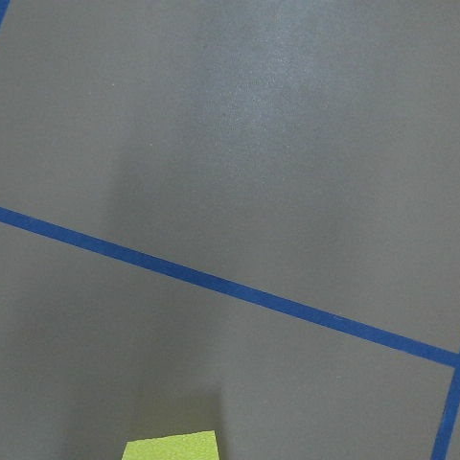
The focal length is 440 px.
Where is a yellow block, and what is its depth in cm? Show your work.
Location: (197, 446)
Edges: (126, 445), (216, 445)
Size in the image = 216 - 126 = 90 px
Actual size ~ 6.2 cm
Depth = focal length * actual size / size in the image = 440 * 6.2 / 90 = 30.3 cm
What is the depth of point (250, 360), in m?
0.309
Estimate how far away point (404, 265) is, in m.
0.316
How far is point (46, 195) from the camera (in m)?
0.318
